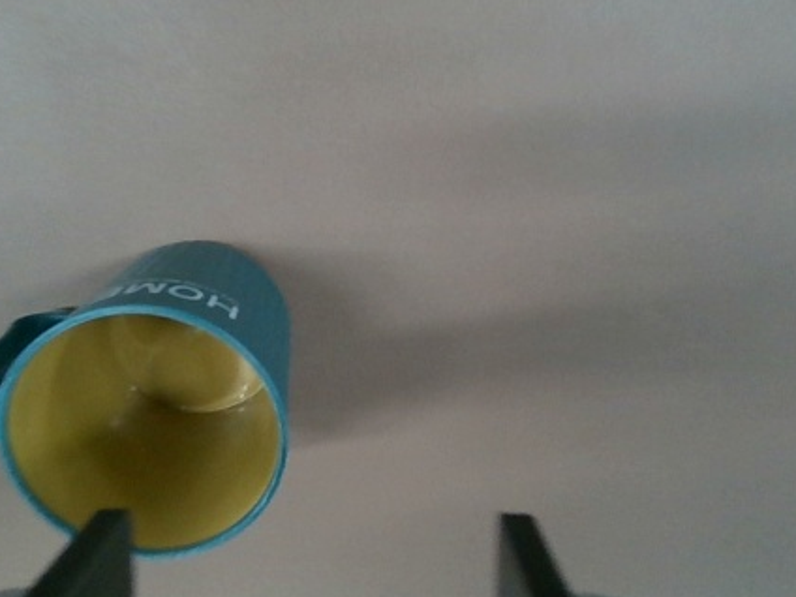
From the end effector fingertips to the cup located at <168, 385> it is 16.3 cm.
